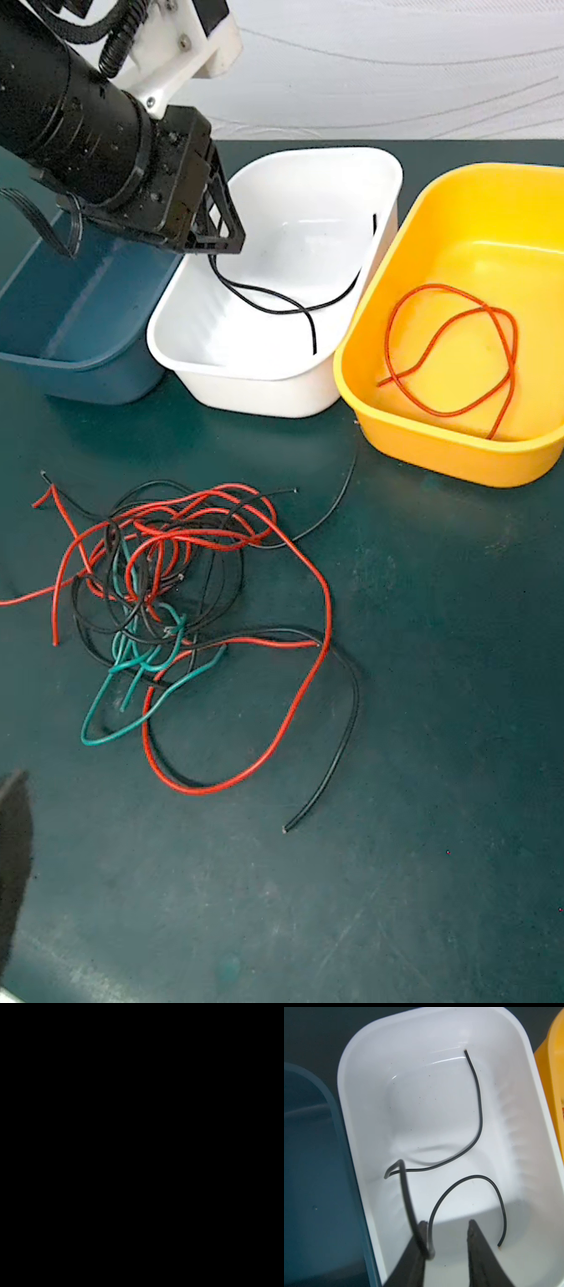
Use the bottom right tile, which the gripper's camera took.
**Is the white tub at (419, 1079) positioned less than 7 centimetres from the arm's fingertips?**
no

